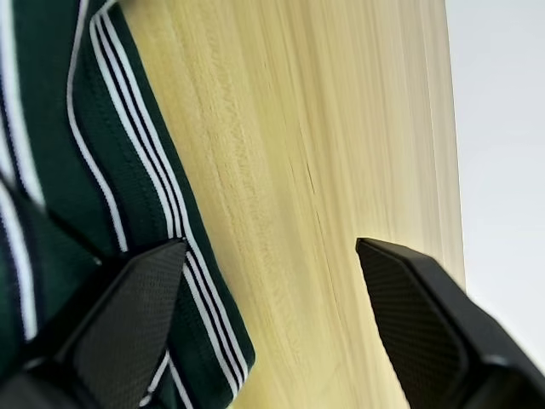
Taking depth into account, the spot at (239,252) and the spot at (421,297) are 8.5cm apart.
From the viewpoint of this photo, the hem at (128,195) is 8.8cm away.
Looking through the camera, the spot at (421,297) is about 6.1cm away.
The actual distance between the spot at (499,166) and the hem at (128,195) is close to 59.2cm.
For the spot at (310,381) versus the spot at (496,155), closer to the camera is the spot at (310,381).
